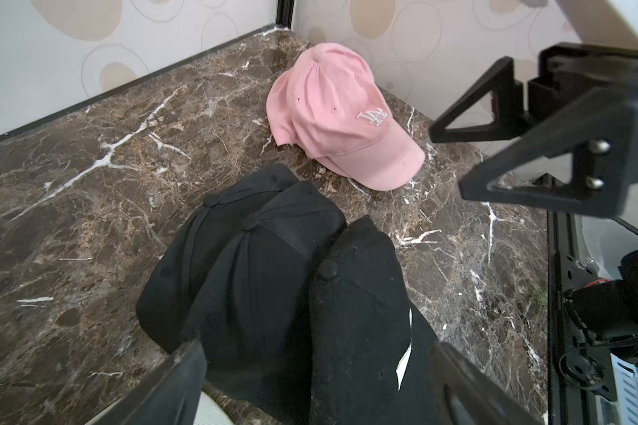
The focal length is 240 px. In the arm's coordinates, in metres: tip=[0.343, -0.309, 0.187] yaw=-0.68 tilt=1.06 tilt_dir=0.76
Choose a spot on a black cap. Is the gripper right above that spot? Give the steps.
Black cap: pixel (372, 334)
Where the gripper would land: (287, 366)
Gap right in the picture ≈ 0.054 m
Gap up in the picture ≈ 0.016 m
Picture right, in the arm's axes = (cos(yaw), sin(yaw)) = (cos(-0.68), sin(-0.68)) = (0.778, -0.629)
Picture up, in the arm's axes = (-sin(yaw), cos(yaw)) = (0.629, 0.778)
Move = gap right * picture right + gap up * picture up = 0.054 * (0.778, -0.629) + 0.016 * (0.629, 0.778) = (0.052, -0.022) m
Goal = tip + move = (0.343, -0.309) + (0.052, -0.022) = (0.395, -0.331) m
Length of the move = sqrt(0.052^2 + (-0.022)^2) = 0.056 m
Lined up (within 0.02 m)? 0.056 >= 0.02, so no
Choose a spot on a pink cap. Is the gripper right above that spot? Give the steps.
Pink cap: pixel (329, 112)
Where the gripper would land: (287, 366)
Gap right in the picture ≈ 0.045 m
Gap up in the picture ≈ 0.304 m
Picture right, in the arm's axes = (cos(yaw), sin(yaw)) = (cos(-0.68), sin(-0.68)) = (0.778, -0.629)
Picture up, in the arm's axes = (-sin(yaw), cos(yaw)) = (0.629, 0.778)
Move = gap right * picture right + gap up * picture up = 0.045 * (0.778, -0.629) + 0.304 * (0.629, 0.778) = (0.226, 0.208) m
Goal = tip + move = (0.343, -0.309) + (0.226, 0.208) = (0.569, -0.101) m
Length of the move = sqrt(0.226^2 + 0.208^2) = 0.307 m
Lined up (within 0.02 m)? 0.307 >= 0.02, so no
